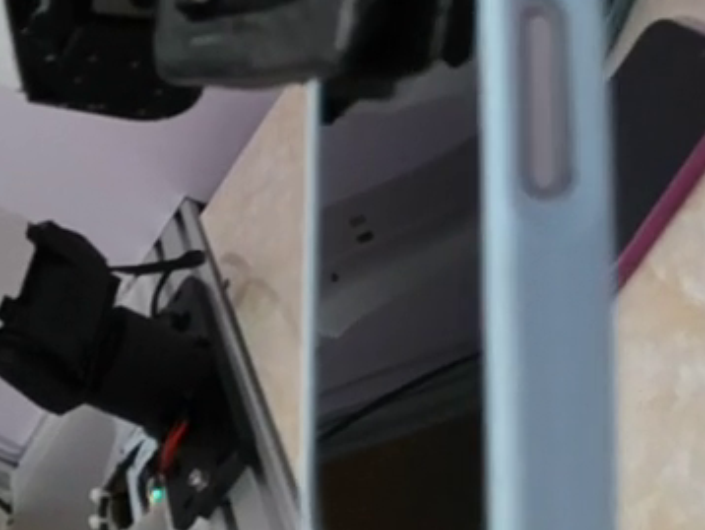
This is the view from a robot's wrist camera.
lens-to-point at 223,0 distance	169 millimetres
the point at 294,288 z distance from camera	575 millimetres
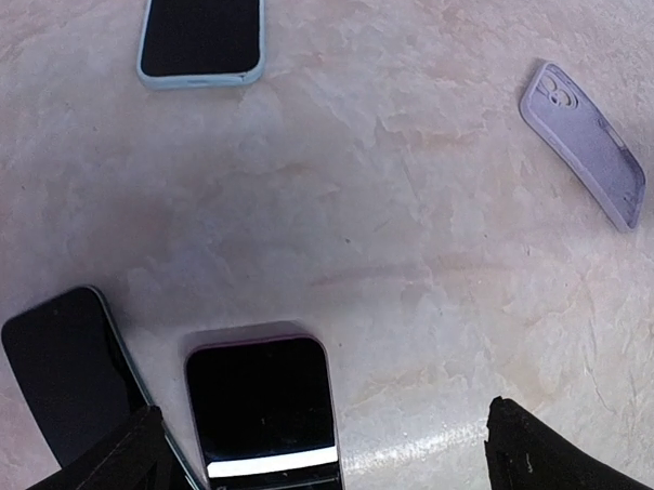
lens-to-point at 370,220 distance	211 millimetres
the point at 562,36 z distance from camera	280 millimetres
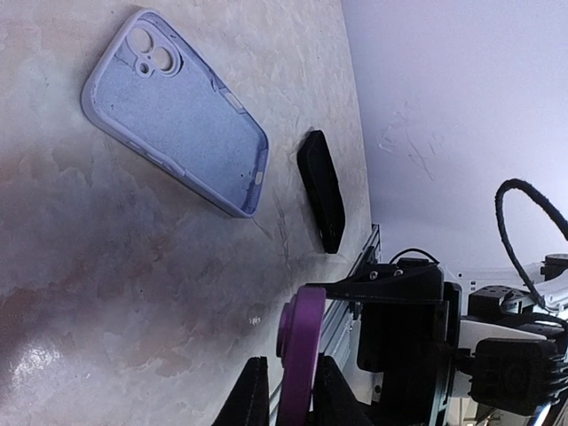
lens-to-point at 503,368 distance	110 millimetres
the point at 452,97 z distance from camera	608 millimetres
